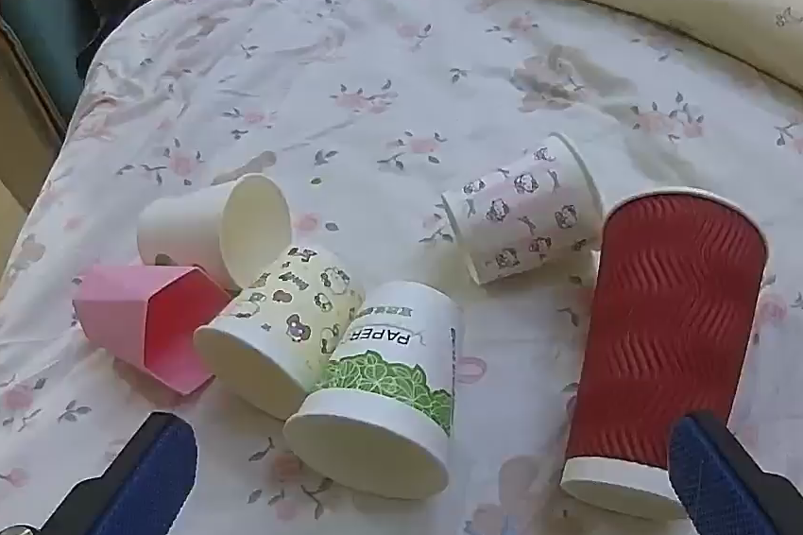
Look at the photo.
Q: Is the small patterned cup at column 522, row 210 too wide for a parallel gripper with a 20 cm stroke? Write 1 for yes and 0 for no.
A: 0
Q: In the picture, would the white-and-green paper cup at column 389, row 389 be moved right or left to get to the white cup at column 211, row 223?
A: left
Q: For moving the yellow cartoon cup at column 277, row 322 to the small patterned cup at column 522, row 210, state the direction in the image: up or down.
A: up
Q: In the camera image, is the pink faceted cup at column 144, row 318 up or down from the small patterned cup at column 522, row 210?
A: down
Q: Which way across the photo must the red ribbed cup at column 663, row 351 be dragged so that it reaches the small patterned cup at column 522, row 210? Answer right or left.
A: left
